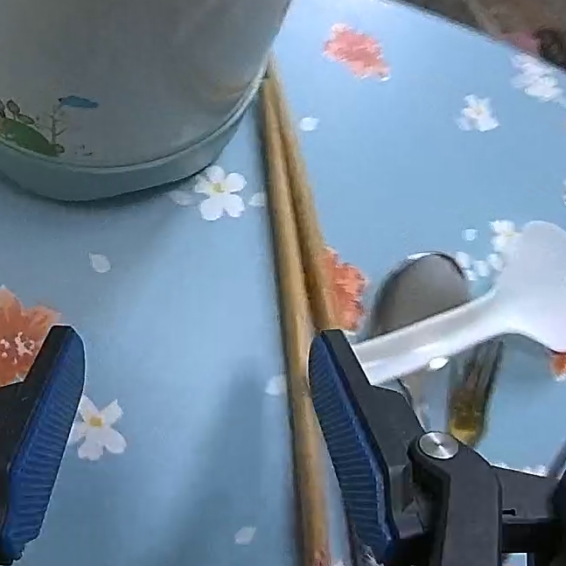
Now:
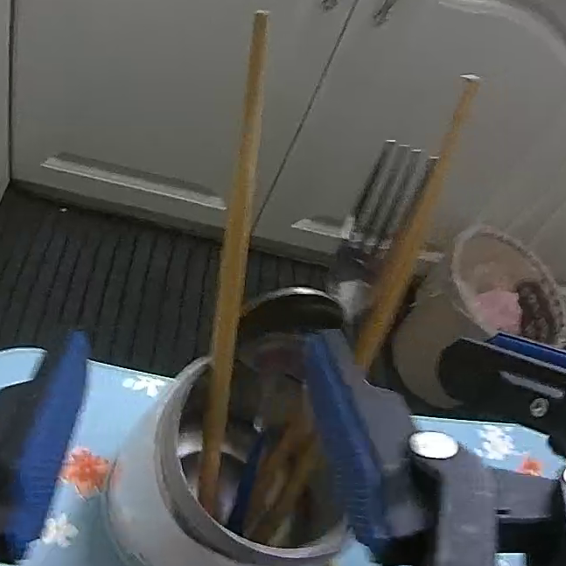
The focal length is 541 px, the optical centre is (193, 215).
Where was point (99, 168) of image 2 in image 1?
out of view
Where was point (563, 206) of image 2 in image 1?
out of view
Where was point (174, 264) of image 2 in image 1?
out of view
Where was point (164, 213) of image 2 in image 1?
out of view
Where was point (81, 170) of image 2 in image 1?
out of view
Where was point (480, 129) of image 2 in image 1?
out of view
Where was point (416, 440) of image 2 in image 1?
on the gripper
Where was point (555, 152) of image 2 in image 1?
out of view
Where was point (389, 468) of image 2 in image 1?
on the gripper
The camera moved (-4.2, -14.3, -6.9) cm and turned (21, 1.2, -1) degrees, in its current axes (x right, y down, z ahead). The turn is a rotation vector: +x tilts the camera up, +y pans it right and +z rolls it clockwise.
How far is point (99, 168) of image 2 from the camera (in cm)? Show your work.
In image 1: out of view, so can't triangulate
Depth ≈ 93.0 cm
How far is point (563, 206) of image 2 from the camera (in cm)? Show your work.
In image 1: out of view, so can't triangulate
Depth ≈ 85.0 cm
